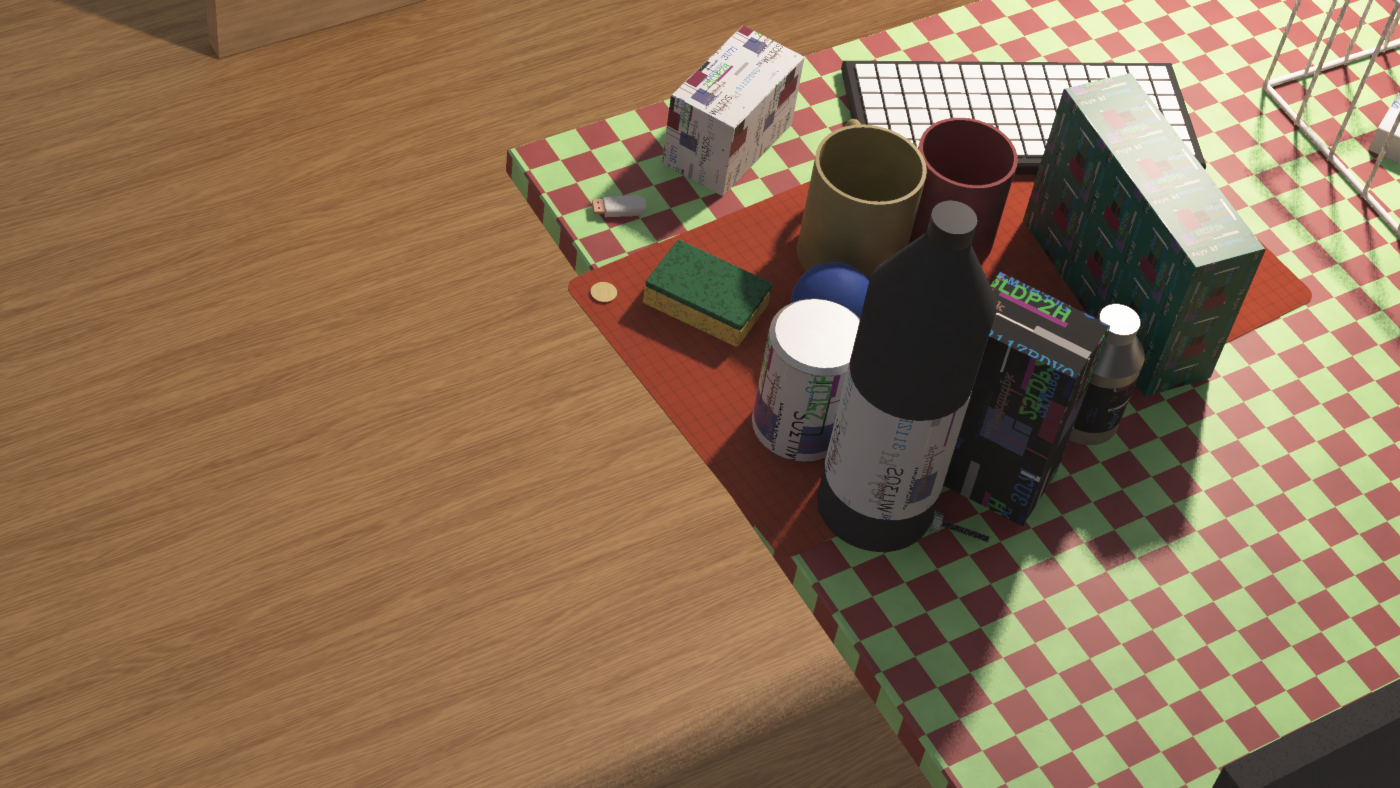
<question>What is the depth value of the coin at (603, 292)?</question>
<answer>1.85 m</answer>
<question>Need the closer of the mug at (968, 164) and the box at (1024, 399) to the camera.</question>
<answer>The box</answer>
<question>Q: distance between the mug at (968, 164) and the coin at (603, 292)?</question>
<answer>0.33 m</answer>
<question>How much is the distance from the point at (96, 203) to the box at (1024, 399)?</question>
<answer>1.79 m</answer>
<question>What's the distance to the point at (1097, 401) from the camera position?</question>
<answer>1.76 m</answer>
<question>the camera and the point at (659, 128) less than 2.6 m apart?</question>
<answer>Yes</answer>
